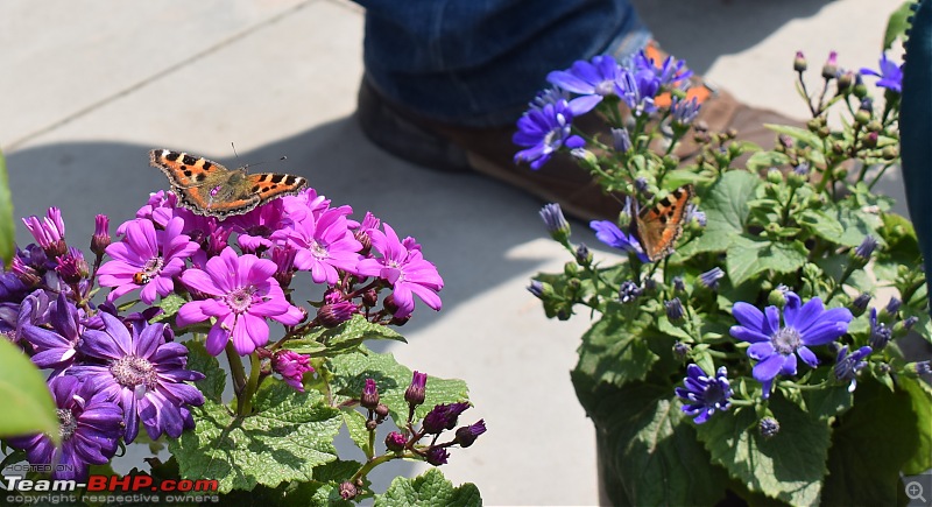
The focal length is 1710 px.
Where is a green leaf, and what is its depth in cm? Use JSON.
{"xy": [260, 439], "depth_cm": 56.6}
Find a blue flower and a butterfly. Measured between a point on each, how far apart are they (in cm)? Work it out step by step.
Blue flower: at (788, 336), depth: about 65.7 cm
Butterfly: at (220, 184), depth: about 59.3 cm
Offset in the image plane: about 21.7 cm
Depth offset = 65.7 - 59.3 = 6.4 cm
Distance = sqrt(offset in the image plane^2 + depth offset^2) = sqrt(21.7^2 + 6.4^2) = 22.6 cm
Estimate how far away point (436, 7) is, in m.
1.157
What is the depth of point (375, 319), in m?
0.610
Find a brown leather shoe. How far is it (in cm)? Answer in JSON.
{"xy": [503, 150], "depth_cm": 120.3}
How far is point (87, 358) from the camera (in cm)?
54.1
